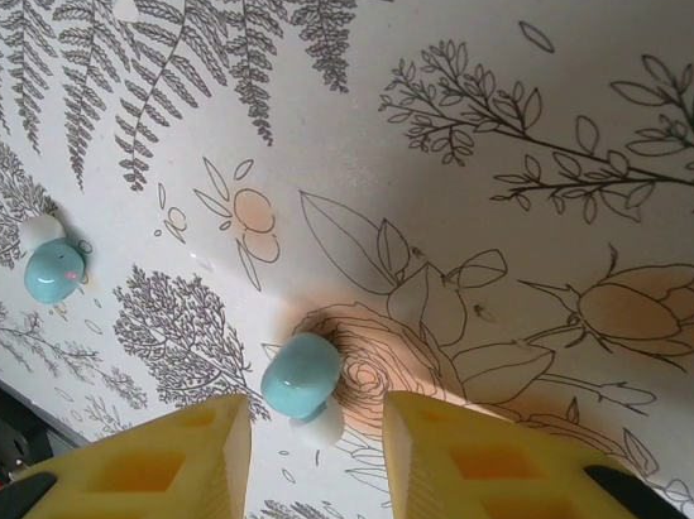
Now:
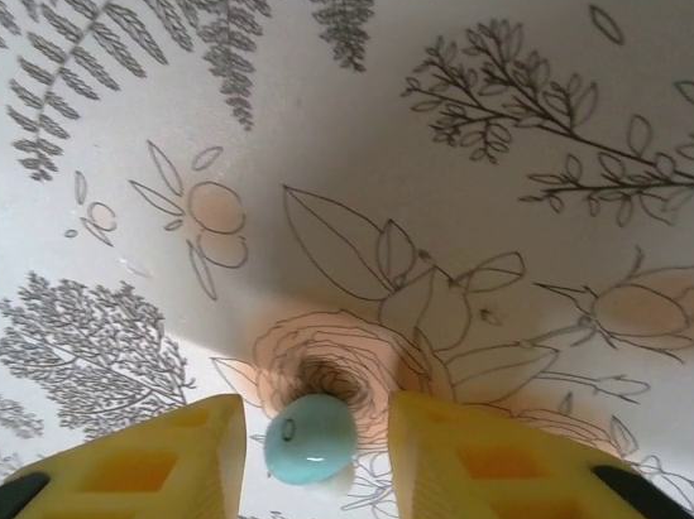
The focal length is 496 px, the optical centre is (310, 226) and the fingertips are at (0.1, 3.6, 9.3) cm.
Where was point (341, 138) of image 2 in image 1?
[338, 148]
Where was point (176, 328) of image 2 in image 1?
[233, 316]
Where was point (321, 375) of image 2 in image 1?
[348, 365]
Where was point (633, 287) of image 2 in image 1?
[614, 286]
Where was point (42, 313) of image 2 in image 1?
[142, 300]
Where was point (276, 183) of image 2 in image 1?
[294, 189]
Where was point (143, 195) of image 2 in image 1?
[203, 201]
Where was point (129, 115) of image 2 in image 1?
[190, 137]
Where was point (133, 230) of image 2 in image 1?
[198, 230]
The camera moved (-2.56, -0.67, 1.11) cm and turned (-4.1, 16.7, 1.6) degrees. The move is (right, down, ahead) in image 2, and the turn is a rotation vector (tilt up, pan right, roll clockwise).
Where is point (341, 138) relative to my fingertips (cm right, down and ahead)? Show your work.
Same point in image 1: (338, 148)
Lens distortion: small
Corrected for the turn = (338, 148) rotated by (4.1, -16.7, -1.6) degrees = (188, 110)
Parallax in x = 188 − 341 = -153 px
Pixels from centre = 188 − 310 = -122 px
Depth = (focal length × move right − pixels from centre × move ahead) ÷ parallax = (496 × (-2.56) − (-122) × 1.11) ÷ (-153) = (-1269.76 − (-135.42)) ÷ (-153) = -1134.34 ÷ (-153) = 7.4 cm
Right of the camera = (x − centre x) × depth ÷ focal length = (341 − 310) × 7.4 ÷ 496 = 0.5 cm
Down from the camera = (y − centre y) × depth ÷ focal length = (138 − 226) × 7.4 ÷ 496 = -1.3 cm
Offset = (right, down, depth) − fingertips = (0.5, -1.3, 7.4) − (0.1, 3.6, 9.3) = (0.4, -4.9, -1.9) cm
Is that point where the fingertips would close? no
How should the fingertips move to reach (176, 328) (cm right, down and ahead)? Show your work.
Same point in image 1: (233, 316)
Lens distortion: small
Corrected for the turn = (233, 316) rotated by (4.1, -16.7, -1.6) degrees = (77, 291)
Parallax in x = 77 − 176 = -99 px
Pixels from centre = 77 − 310 = -233 px
Depth = (focal length × move right − pixels from centre × move ahead) ÷ parallax = (496 × (-2.56) − (-233) × 1.11) ÷ (-99) = (-1269.76 − (-258.63)) ÷ (-99) = -1011.13 ÷ (-99) = 10.2 cm
Right of the camera = (x − centre x) × depth ÷ focal length = (176 − 310) × 10.2 ÷ 496 = -2.8 cm
Down from the camera = (y − centre y) × depth ÷ focal length = (328 − 226) × 10.2 ÷ 496 = 2.1 cm
Offset = (right, down, depth) − fingertips = (-2.8, 2.1, 10.2) − (0.1, 3.6, 9.3) = (-2.9, -1.5, 0.9) cm
Is that point where the fingertips would close? maybe
